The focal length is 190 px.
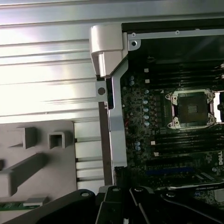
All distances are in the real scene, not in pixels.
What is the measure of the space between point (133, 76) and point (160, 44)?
0.119 meters

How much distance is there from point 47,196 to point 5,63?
278 mm

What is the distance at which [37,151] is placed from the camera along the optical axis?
364 millimetres

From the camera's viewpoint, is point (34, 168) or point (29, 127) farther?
point (29, 127)

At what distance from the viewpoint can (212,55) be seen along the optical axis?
32.6 centimetres

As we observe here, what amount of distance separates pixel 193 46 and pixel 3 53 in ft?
1.150

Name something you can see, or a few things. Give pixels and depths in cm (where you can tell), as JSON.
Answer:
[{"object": "grey fixture block", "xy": [20, 140]}, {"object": "dark square socket", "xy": [192, 109], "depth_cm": 35.6}]

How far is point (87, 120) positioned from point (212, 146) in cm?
24.8

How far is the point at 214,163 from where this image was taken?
0.357 m

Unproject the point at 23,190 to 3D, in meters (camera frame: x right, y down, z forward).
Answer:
(-0.174, 0.156, 0.361)

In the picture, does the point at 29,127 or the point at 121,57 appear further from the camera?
the point at 29,127

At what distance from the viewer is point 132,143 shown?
1.158 feet

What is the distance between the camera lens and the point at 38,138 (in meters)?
0.365

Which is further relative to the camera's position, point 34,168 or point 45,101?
point 45,101

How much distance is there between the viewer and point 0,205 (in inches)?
13.63

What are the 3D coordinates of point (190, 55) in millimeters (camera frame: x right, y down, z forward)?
(139, -99, 325)

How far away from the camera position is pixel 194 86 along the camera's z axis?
1.174 feet

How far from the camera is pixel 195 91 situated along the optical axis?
0.358m
